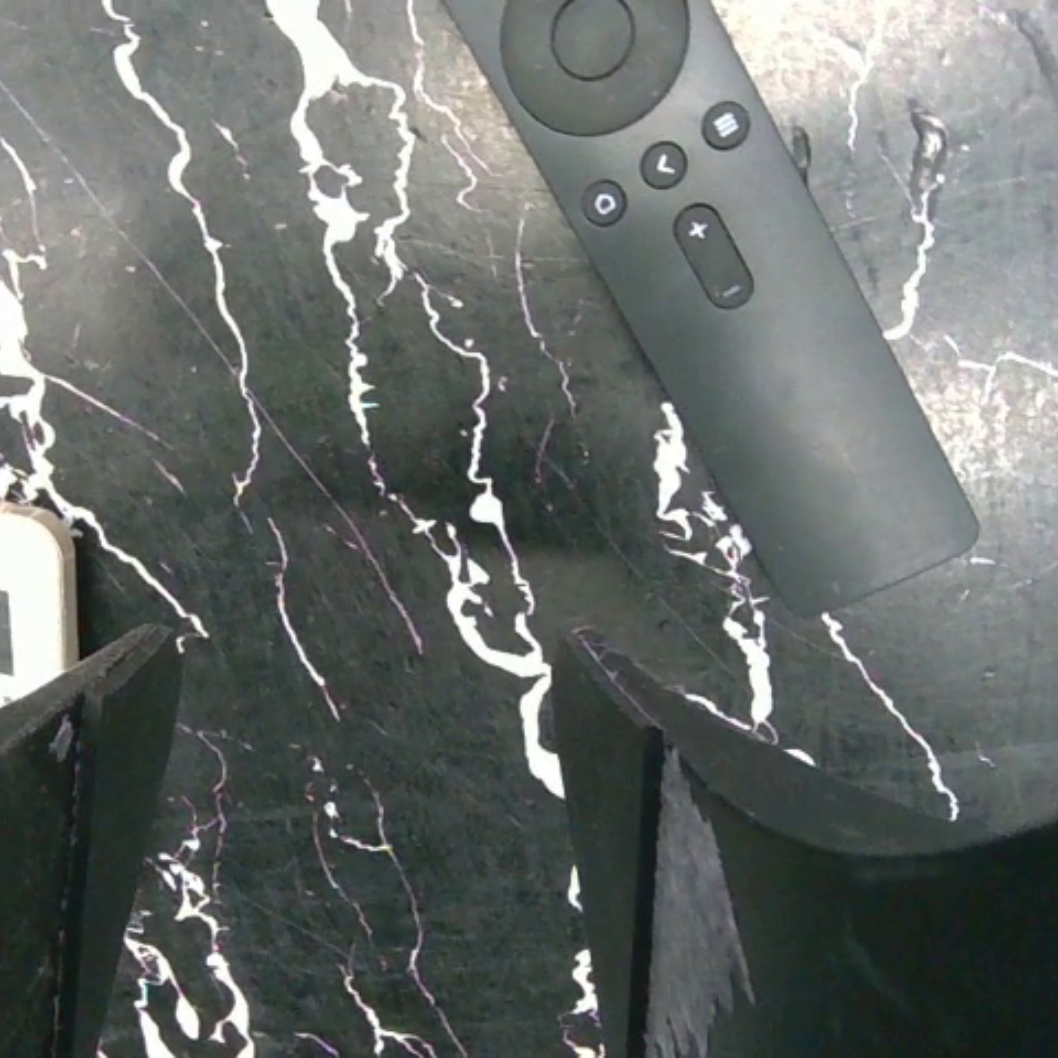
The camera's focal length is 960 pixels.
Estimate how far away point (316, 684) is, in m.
0.238
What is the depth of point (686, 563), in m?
0.206
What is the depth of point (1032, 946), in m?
0.042
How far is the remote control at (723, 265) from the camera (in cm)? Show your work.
True span: about 3.7 cm
Endpoints: (627, 320), (819, 213)
Apparent span = sqrt((819 - 627)^2 + (320 - 213)^2) = 220 px
Depth = focal length * true span / apparent span = 960 * 3.7 / 220 = 16.1 cm
